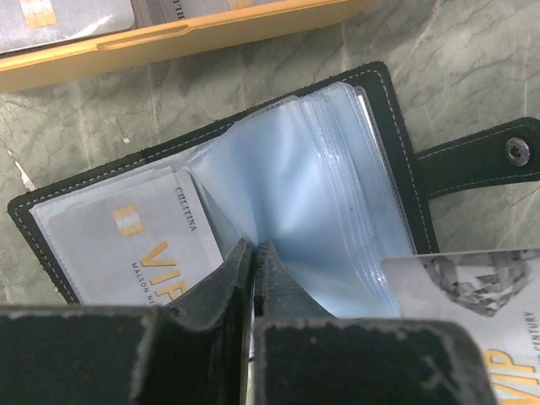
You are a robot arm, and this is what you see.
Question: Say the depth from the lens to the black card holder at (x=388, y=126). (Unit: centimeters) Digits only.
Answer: 14.5

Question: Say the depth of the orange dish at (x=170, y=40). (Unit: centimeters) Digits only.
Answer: 10.3

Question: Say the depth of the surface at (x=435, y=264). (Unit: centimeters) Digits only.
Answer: 9.4

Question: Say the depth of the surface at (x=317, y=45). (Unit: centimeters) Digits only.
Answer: 14.1

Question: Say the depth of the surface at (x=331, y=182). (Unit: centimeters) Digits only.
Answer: 13.5

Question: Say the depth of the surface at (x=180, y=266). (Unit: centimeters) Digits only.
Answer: 14.2

